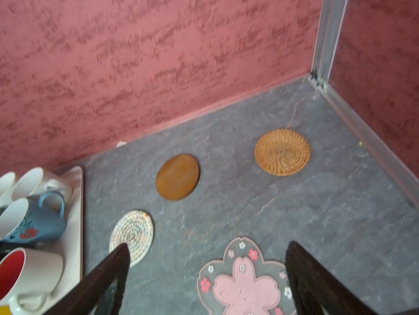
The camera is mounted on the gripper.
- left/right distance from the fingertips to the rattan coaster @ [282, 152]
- right by 6.5 in
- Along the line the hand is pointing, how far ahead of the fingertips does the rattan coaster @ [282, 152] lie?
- 10.5 in
